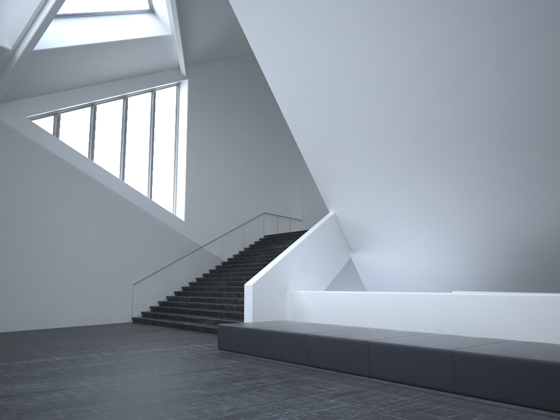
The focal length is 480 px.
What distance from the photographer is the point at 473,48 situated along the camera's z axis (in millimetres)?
8541

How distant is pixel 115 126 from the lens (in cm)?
1742

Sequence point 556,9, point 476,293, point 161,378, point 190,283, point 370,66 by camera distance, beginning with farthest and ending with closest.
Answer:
point 190,283 > point 370,66 > point 476,293 > point 556,9 > point 161,378

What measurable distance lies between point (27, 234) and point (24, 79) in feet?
14.2

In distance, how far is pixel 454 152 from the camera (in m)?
10.8

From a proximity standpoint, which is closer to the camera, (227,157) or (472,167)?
(472,167)

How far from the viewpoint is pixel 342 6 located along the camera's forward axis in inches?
382

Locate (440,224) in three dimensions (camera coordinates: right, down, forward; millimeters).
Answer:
(4382, 396, 13241)

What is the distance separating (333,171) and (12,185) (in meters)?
9.24

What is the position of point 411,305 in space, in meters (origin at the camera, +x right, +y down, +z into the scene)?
(2.70, 1.96, 9.97)

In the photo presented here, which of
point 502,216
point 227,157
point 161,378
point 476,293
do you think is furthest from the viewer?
point 227,157

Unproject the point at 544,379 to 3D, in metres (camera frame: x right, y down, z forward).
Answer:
(2.39, 1.53, 4.38)

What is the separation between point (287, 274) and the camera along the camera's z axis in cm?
1323

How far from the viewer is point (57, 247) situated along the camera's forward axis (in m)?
14.6

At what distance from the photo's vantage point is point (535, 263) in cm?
1189

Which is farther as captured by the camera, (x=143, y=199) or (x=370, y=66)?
(x=143, y=199)

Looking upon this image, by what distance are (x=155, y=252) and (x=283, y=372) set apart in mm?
11559

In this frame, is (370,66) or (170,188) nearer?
(370,66)

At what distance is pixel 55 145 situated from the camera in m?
14.8

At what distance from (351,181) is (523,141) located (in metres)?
5.81

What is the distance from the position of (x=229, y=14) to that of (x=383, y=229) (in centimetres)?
1003

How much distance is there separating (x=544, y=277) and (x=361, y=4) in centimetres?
804

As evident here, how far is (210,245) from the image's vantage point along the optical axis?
20.1m
